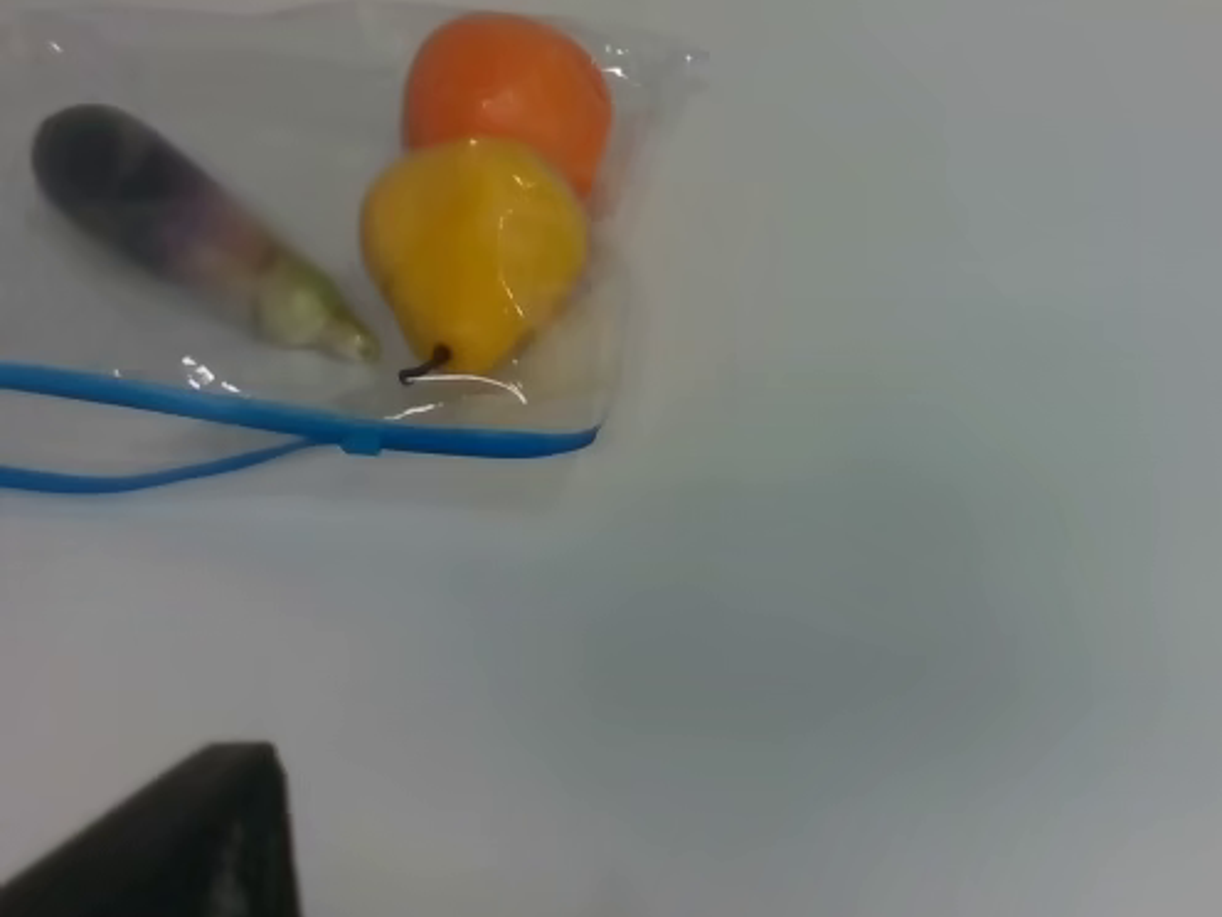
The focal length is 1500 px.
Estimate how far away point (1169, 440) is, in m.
0.50
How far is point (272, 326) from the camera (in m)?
0.53
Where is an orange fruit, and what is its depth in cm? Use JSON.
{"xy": [496, 75], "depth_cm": 51.5}
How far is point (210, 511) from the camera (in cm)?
48.3
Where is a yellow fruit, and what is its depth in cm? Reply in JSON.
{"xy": [474, 225], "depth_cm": 47.5}
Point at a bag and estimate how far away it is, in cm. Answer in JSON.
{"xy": [282, 102], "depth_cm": 62.4}
